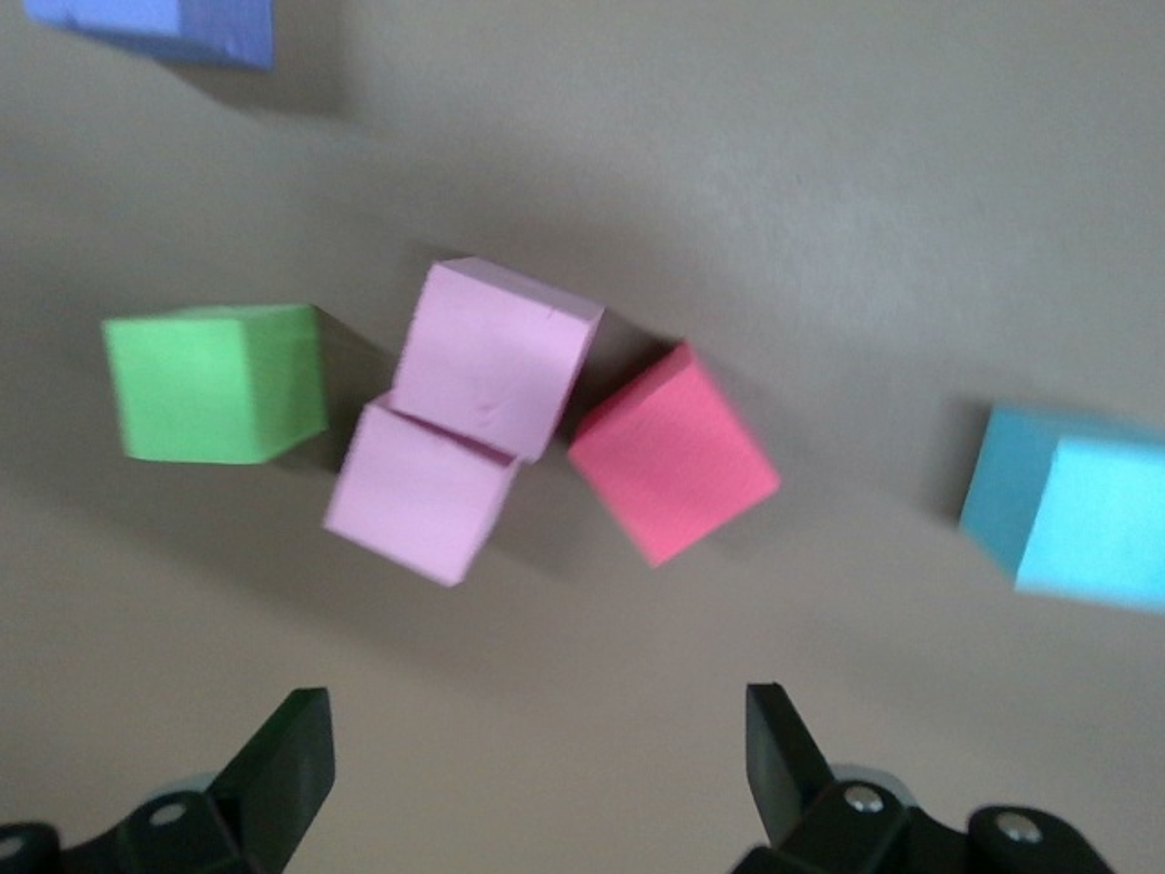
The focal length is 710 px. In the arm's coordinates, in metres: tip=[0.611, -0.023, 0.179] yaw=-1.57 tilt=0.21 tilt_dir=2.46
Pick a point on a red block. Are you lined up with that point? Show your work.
Red block: pixel (670, 454)
Spot straight below the gripper: (598, 500)
Offset right in the picture ≈ 0.028 m
Offset up in the picture ≈ 0.021 m
Picture right, in the arm's axes = (cos(yaw), sin(yaw)) = (cos(-1.57), sin(-1.57)) = (0.001, -1.000)
Picture up, in the arm's axes = (-sin(yaw), cos(yaw)) = (1.000, 0.001)
Move = offset right × picture right + offset up × picture up = 0.028 × (0.001, -1.000) + 0.021 × (1.000, 0.001) = (0.021, -0.028) m
New position = tip + move = (0.611, -0.023) + (0.021, -0.028) = (0.632, -0.051) m
Distance to move = √(0.021² + (-0.028)²) = 0.035 m
Lined up (within 0.02 m)? 0.035 ≥ 0.02, so no
